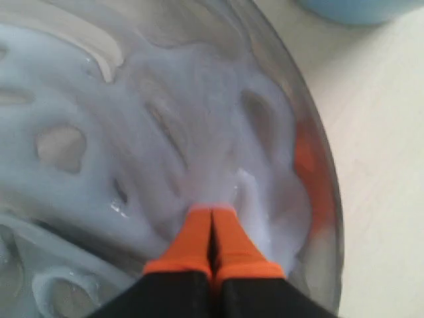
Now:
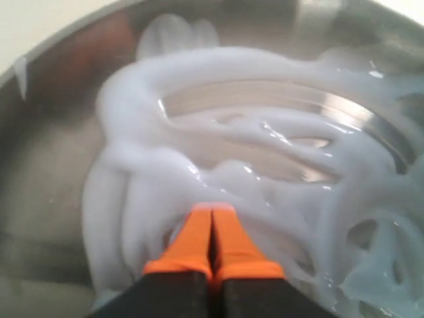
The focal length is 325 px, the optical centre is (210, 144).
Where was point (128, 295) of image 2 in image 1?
on the gripper
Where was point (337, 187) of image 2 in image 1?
[29, 109]
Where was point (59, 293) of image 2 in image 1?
out of view
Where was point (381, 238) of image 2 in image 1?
[100, 158]
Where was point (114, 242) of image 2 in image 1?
out of view
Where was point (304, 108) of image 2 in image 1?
out of view
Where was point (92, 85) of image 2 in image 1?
out of view
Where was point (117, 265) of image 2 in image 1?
out of view
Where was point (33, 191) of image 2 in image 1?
out of view
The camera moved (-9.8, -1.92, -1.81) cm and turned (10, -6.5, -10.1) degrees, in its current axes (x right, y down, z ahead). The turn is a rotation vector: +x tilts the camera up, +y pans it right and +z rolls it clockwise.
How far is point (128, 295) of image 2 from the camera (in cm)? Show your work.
In image 1: it moves with the camera, so can't triangulate
Depth ≈ 6.4 cm
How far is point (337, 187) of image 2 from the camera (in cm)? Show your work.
In image 1: (29, 109)
Lens distortion: small
Corrected for the turn = (29, 109) rotated by (-10, 6.5, 10.1) degrees = (80, 140)
Parallax in x = 80 - 337 = -257 px
Pixels from centre = 80 - 210 = -130 px
Depth = (focal length · move right - pixels from centre · move ahead) / parallax = (325 · (-9.8) - (-130) · (-1.81)) / (-257) = (-3185 - 235.3) / (-257) = -3420.3 / (-257) = 13.3 cm
